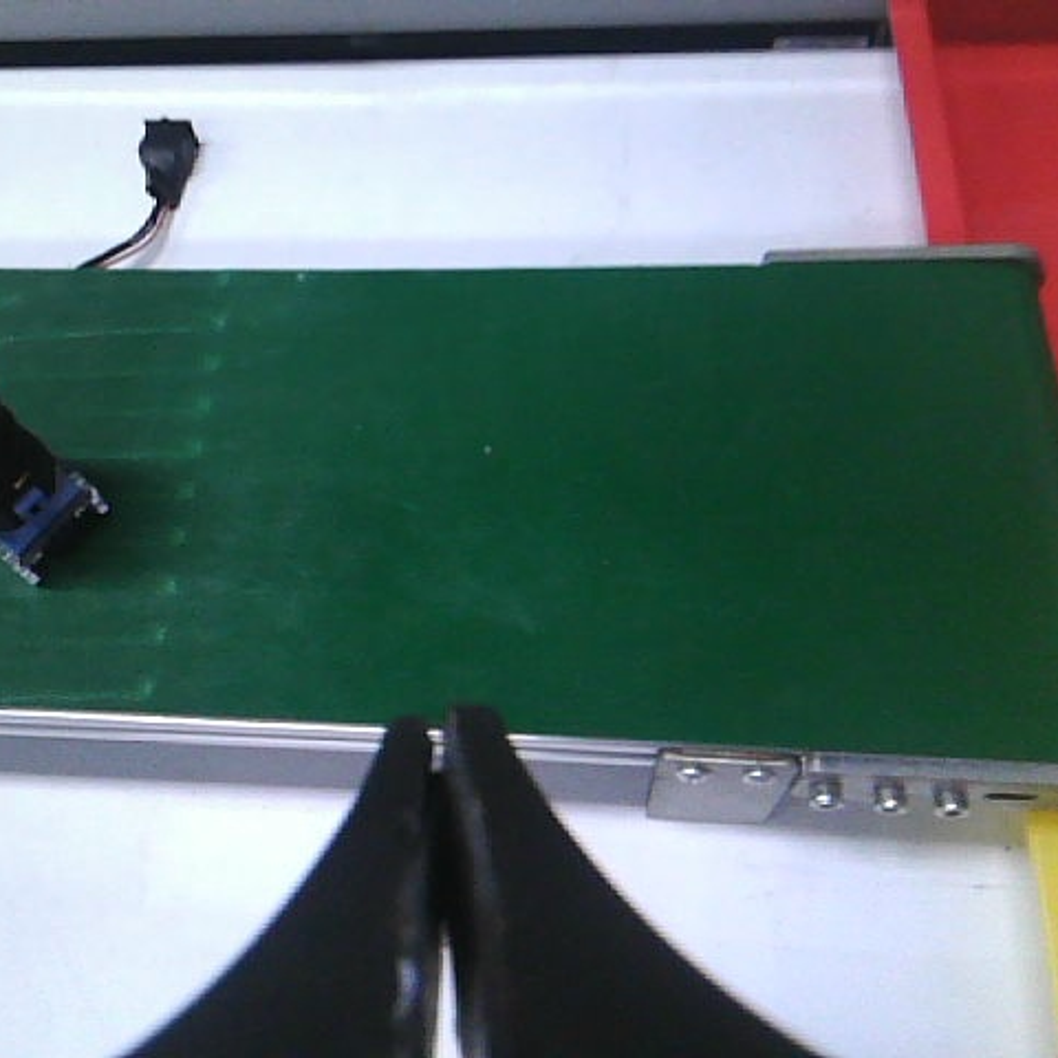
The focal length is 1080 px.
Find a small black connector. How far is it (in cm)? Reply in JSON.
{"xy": [170, 144], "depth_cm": 45.6}
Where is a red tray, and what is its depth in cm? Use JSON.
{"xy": [1023, 93], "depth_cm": 43.6}
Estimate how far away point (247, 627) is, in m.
0.290
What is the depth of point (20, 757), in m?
0.327
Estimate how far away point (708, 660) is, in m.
0.272
